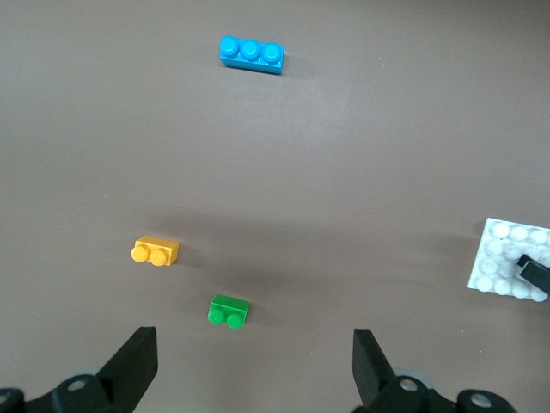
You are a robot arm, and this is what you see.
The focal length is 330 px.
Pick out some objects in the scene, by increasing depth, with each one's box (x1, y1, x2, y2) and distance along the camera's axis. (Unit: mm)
1. blue toy brick: [220, 35, 284, 74]; 490 mm
2. yellow toy brick: [131, 236, 180, 267]; 538 mm
3. green toy brick: [208, 294, 249, 330]; 559 mm
4. white toy brick plate: [468, 218, 550, 302]; 560 mm

